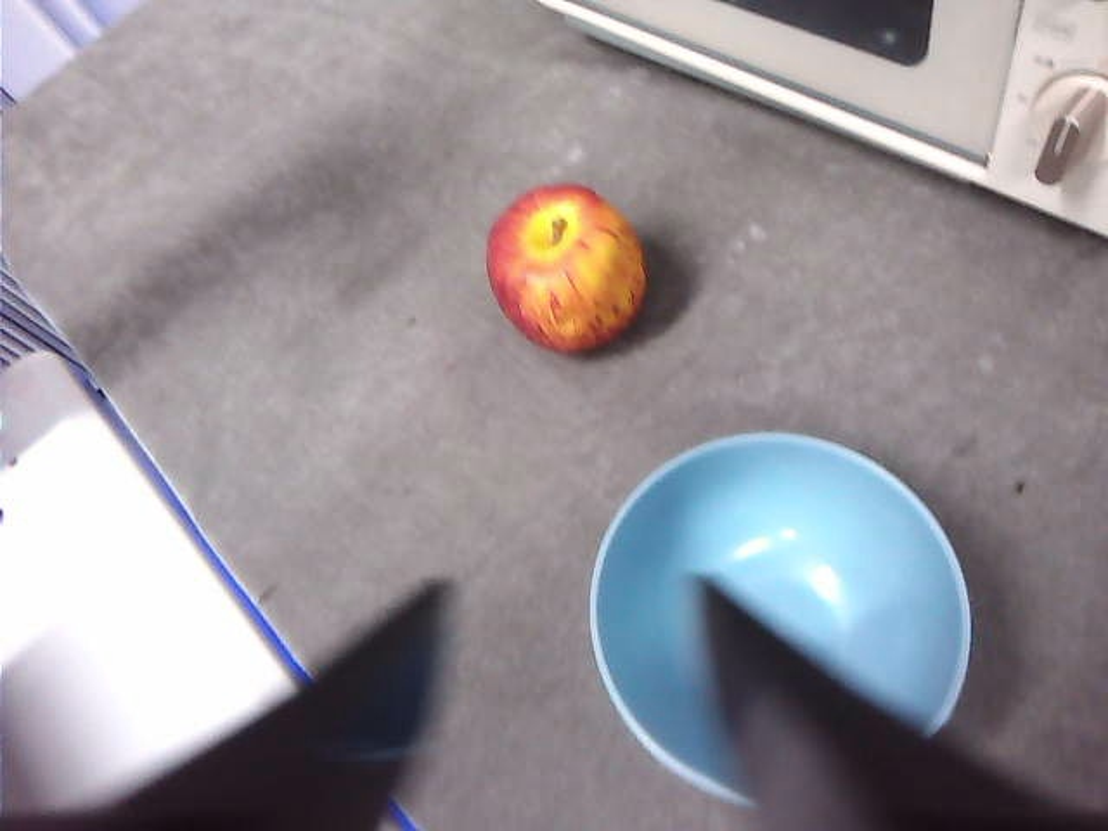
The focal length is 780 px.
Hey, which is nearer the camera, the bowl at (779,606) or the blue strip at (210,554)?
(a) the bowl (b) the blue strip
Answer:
a
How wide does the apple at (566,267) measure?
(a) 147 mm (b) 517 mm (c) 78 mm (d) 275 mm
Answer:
c
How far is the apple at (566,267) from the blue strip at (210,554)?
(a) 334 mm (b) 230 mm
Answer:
b
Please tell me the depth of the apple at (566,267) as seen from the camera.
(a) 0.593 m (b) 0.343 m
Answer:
b
